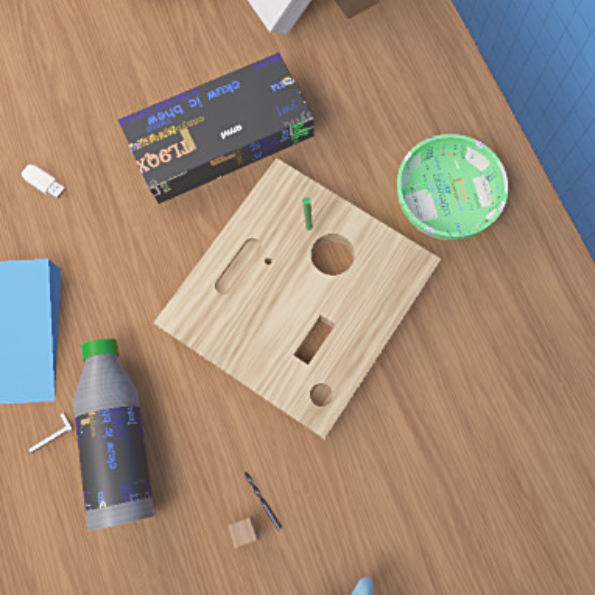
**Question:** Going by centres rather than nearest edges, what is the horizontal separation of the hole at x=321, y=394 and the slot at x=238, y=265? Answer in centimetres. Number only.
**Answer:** 14

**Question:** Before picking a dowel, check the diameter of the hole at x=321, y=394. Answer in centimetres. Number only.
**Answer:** 2

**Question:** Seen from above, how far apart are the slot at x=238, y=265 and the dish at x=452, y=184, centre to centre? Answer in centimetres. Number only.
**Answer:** 21

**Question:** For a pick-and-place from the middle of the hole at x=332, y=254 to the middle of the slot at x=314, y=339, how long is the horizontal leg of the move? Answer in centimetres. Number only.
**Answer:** 8

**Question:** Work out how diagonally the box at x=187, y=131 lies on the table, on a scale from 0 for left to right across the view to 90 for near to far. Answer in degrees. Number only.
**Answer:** 25

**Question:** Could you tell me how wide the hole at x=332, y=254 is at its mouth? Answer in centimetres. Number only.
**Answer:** 4

